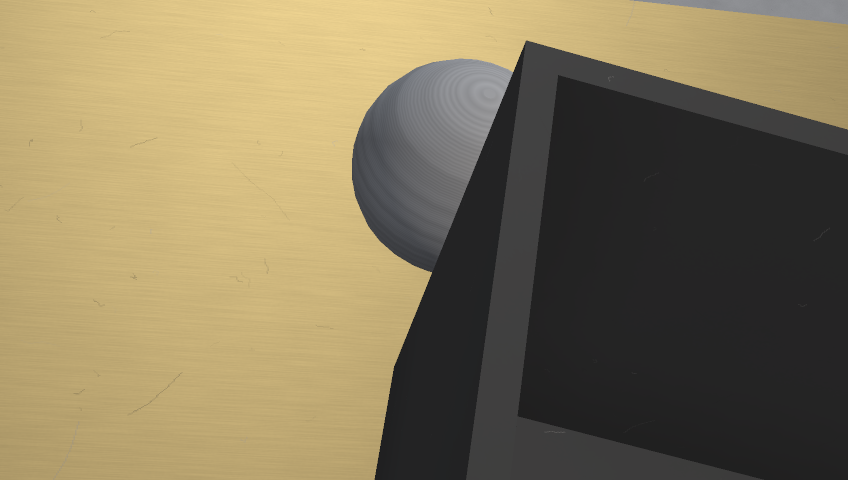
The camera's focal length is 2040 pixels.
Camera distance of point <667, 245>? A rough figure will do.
Around 464 millimetres
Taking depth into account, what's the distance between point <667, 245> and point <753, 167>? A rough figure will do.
Around 32 millimetres
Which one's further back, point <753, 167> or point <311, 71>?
Point <311, 71>
